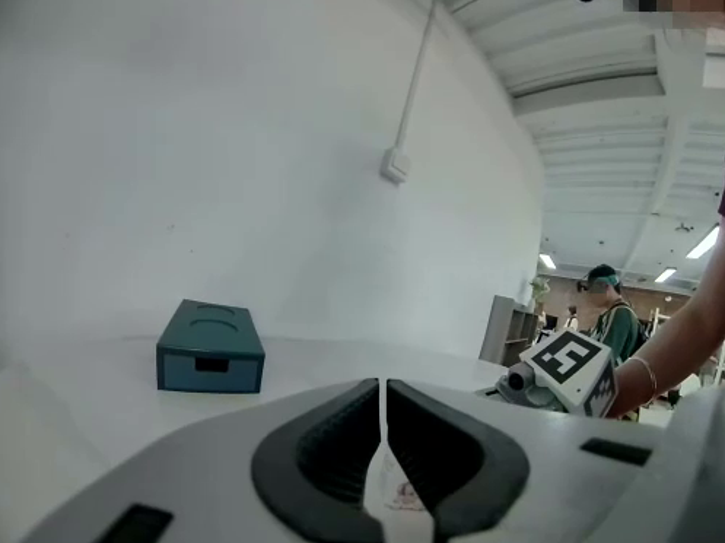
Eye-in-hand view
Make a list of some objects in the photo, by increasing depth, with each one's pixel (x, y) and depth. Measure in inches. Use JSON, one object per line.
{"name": "teal drawer box", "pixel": [204, 346], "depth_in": 9.8}
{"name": "white electrical outlet box", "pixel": [396, 164], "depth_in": 25.6}
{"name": "gray shelf", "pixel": [511, 327], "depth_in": 54.5}

